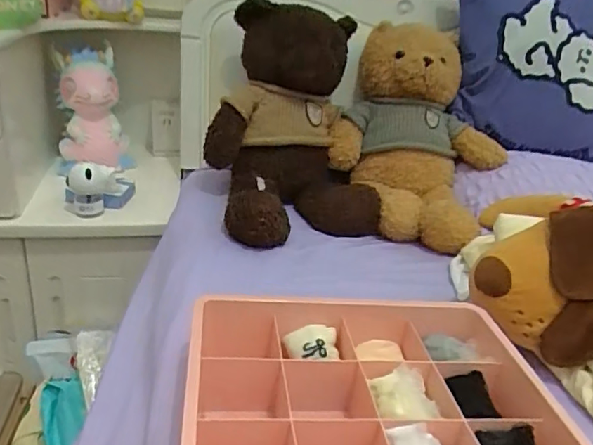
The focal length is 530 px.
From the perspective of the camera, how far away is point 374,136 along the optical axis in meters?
0.897

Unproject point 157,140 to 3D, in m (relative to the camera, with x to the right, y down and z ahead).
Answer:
(-0.292, -0.173, 1.103)

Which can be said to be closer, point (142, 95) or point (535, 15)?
point (535, 15)

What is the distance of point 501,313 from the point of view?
1.850 feet

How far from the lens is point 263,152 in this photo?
871 millimetres

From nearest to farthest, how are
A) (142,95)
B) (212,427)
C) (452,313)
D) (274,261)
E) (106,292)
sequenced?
(212,427) < (452,313) < (274,261) < (106,292) < (142,95)

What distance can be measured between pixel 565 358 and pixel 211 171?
2.000 feet

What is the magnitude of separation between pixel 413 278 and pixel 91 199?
1.699 feet

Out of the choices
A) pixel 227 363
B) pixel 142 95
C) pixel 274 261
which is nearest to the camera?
pixel 227 363

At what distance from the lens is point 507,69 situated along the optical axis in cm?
93.0

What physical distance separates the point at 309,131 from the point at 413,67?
0.198 m

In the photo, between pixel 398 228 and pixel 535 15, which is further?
pixel 535 15

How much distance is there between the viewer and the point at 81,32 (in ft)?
3.210

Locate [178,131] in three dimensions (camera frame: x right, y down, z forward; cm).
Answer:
(-24.2, -18.5, 107.1)

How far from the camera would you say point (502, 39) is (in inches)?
35.92

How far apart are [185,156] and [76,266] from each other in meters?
0.310

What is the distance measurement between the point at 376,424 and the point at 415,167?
0.555m

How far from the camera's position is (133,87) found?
1.132m

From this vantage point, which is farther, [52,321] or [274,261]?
[52,321]

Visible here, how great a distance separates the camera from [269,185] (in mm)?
820

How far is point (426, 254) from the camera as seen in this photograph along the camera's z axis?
80.3 cm

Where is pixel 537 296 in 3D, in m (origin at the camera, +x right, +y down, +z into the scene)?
(0.248, 0.076, 0.545)

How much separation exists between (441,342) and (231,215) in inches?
13.60
